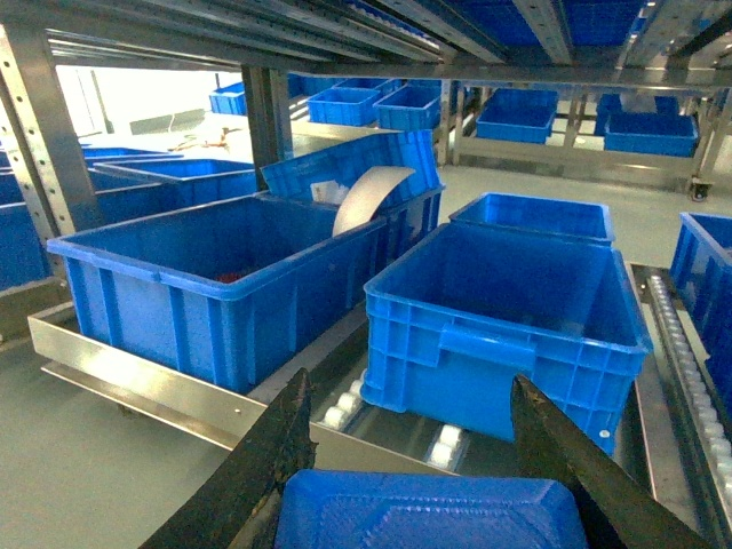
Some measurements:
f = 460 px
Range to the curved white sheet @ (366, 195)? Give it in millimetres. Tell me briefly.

In camera coordinates, the curved white sheet @ (366, 195) has a depth of 909 millimetres.

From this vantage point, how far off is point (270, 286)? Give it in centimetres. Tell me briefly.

Point (270, 286) appears at a camera distance of 60.1 centimetres.

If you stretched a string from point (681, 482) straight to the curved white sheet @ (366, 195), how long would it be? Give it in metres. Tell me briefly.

A straight line from point (681, 482) to the curved white sheet @ (366, 195) would be 0.669 metres long.

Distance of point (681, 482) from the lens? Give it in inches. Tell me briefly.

Seen from the camera, point (681, 482) lies at a depth of 19.0 inches.

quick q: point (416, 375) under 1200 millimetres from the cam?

yes

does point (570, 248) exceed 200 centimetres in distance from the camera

no

